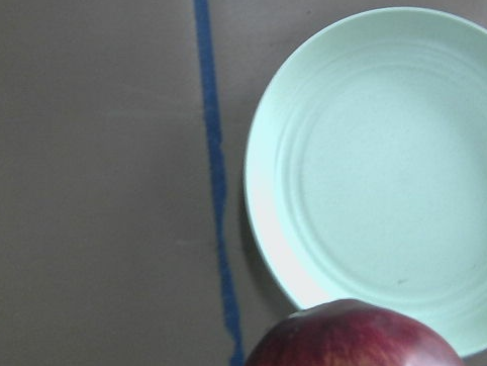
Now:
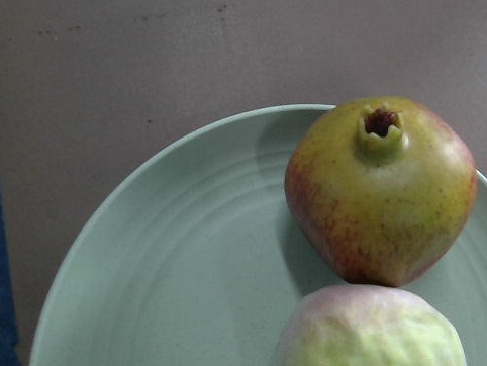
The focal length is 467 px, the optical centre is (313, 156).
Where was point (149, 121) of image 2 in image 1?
[308, 11]
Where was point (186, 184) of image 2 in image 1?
[339, 51]
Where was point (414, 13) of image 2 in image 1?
out of view
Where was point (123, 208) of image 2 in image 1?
[304, 58]
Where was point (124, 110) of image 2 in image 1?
[292, 1]
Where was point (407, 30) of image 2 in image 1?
out of view
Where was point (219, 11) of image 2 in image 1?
out of view
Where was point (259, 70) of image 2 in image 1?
out of view
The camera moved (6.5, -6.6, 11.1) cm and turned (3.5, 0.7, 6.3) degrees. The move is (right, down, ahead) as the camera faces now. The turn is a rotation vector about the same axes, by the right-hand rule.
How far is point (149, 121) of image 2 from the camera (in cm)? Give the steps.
In image 1: (308, 11)
Lens distortion: small
With the camera's turn undone = (308, 11) rotated by (-3.5, -0.7, -6.3) degrees = (288, 43)
Parallax in x = 288 - 149 = 139 px
Pixels from centre = 288 - 313 = -25 px
Depth = (focal length × move right - pixels from centre × move ahead) / parallax = (467 × 6.5 - (-25) × 11.1) / 139 = (3035.5 - (-277.5)) / 139 = 3313 / 139 = 23.8 cm
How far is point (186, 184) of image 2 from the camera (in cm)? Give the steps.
In image 1: (339, 51)
Lens distortion: small
With the camera's turn undone = (339, 51) rotated by (-3.5, -0.7, -6.3) degrees = (323, 79)
Parallax in x = 323 - 186 = 137 px
Pixels from centre = 323 - 313 = 10 px
Depth = (focal length × move right - pixels from centre × move ahead) / parallax = (467 × 6.5 - 10 × 11.1) / 137 = (3035.5 - 111) / 137 = 2924.5 / 137 = 21.3 cm
